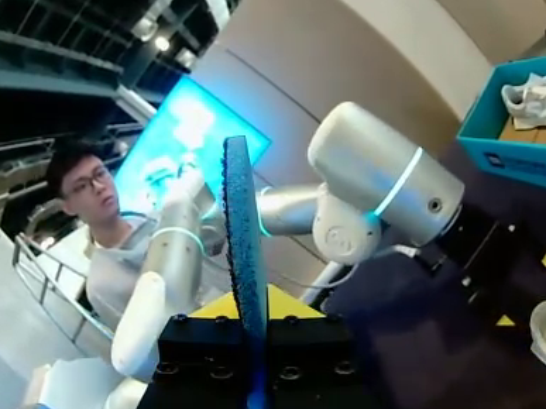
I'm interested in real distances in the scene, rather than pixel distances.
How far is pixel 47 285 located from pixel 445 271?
2100 mm

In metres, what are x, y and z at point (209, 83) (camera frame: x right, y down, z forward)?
(-0.417, -0.793, 1.817)

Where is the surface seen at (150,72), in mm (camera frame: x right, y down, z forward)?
(-3044, -3242, 6413)

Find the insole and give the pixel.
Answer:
[240, 226]

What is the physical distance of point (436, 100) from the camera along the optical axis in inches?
61.75

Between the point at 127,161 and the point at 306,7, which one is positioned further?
the point at 127,161

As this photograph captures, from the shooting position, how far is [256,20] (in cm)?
156.7

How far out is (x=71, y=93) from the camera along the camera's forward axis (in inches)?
186.54

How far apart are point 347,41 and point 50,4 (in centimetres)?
515.9

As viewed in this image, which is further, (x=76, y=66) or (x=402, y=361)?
(x=76, y=66)

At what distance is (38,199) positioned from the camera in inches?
219.19

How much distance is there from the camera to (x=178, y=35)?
238.23 inches

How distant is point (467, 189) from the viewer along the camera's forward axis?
2.362 ft

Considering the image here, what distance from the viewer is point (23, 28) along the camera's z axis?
3.051 meters

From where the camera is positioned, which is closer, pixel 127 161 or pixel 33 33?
pixel 127 161

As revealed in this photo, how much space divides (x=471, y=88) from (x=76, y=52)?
21.852 ft

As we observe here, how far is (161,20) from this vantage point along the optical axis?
17.773 ft

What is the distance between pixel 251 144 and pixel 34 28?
5.147 meters
